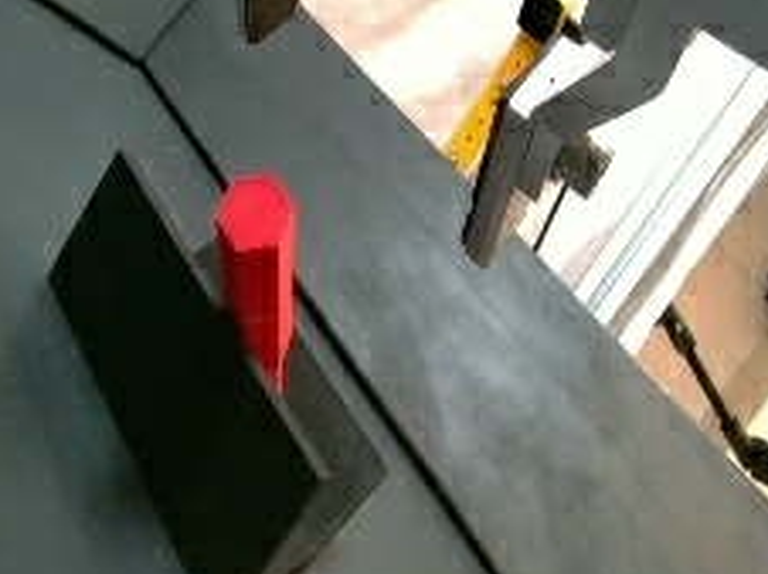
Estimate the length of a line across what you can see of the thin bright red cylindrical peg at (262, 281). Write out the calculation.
Actual size ~ 1.9 cm
Edges: (225, 281), (290, 281)
Size in the image = 290 - 225 = 65 px
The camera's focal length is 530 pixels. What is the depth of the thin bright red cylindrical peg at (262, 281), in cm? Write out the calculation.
Distance = focal length * actual size / size in the image = 530 * 1.9 / 65 = 15.5 cm
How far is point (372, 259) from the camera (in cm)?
44.6
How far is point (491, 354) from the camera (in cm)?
41.6
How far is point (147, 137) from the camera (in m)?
0.412
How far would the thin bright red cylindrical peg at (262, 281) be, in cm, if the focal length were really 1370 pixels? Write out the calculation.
Distance = focal length * actual size / size in the image = 1370 * 1.9 / 65 = 40.0 cm
